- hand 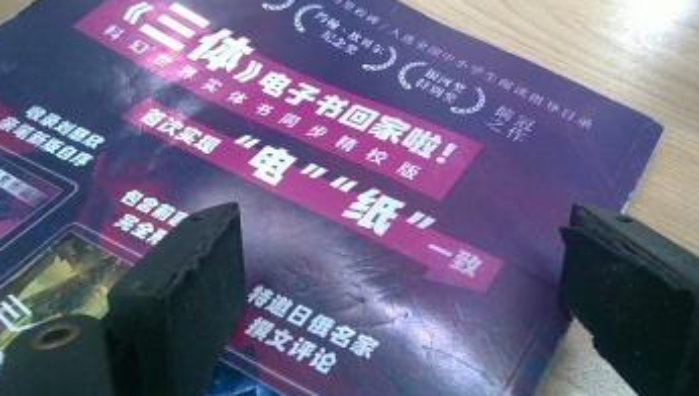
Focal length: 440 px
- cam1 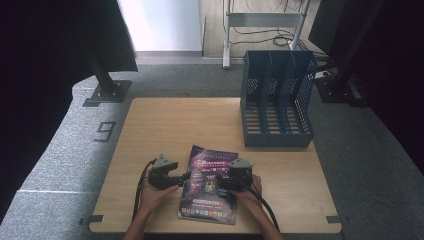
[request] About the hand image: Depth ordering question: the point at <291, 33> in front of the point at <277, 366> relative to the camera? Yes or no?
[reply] No
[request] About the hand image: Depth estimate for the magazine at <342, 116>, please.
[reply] 13.1 cm
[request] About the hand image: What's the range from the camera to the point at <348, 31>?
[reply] 15.0 cm
